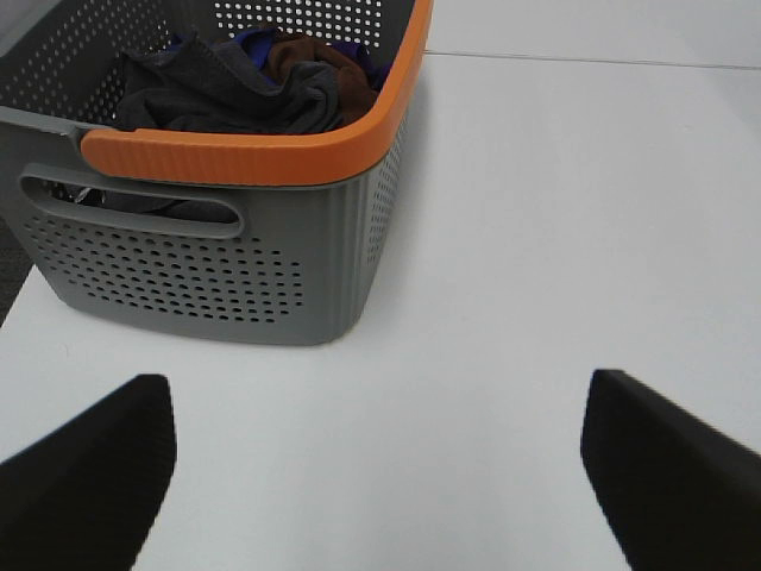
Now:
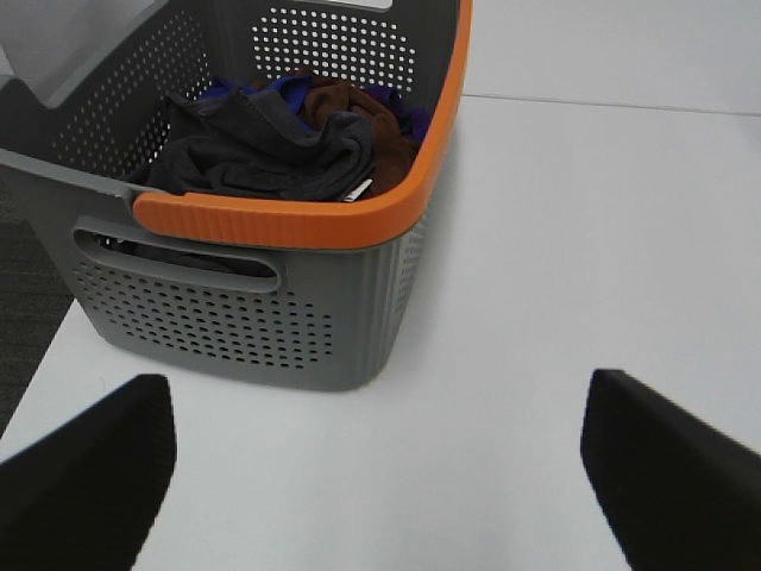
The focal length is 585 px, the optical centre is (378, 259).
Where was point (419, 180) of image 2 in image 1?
[383, 111]
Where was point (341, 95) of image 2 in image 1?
[306, 49]
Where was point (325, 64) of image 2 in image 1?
[288, 20]
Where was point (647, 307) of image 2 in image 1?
[620, 254]
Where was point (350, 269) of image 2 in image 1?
[315, 209]
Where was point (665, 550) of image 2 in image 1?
on the gripper
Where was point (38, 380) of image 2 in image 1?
out of view
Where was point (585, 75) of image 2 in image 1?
[555, 32]
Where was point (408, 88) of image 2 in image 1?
[376, 44]
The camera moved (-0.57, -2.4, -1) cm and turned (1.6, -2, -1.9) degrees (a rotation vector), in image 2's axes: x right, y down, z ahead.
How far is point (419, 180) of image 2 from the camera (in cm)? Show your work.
In image 1: (383, 111)
Lens distortion: small
Corrected for the turn = (383, 111) rotated by (-1.6, 2, 1.9) degrees = (408, 129)
Parallax in y = 129 - 180 = -51 px
Pixels from centre = 129 - 259 = -130 px
Depth = (focal length × move down - pixels from centre × move ahead) / parallax = (585 × (-2.4) - (-130) × (-1)) / (-51) = (-1404 - 130) / (-51) = -1534 / (-51) = 30.1 cm
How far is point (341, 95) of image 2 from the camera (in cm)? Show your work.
In image 1: (306, 49)
Lens distortion: small
Corrected for the turn = (306, 49) rotated by (-1.6, 2, 1.9) degrees = (334, 66)
Parallax in y = 66 - 95 = -29 px
Pixels from centre = 66 - 259 = -193 px
Depth = (focal length × move down - pixels from centre × move ahead) / parallax = (585 × (-2.4) - (-193) × (-1)) / (-29) = (-1404 - 193) / (-29) = -1597 / (-29) = 55.1 cm
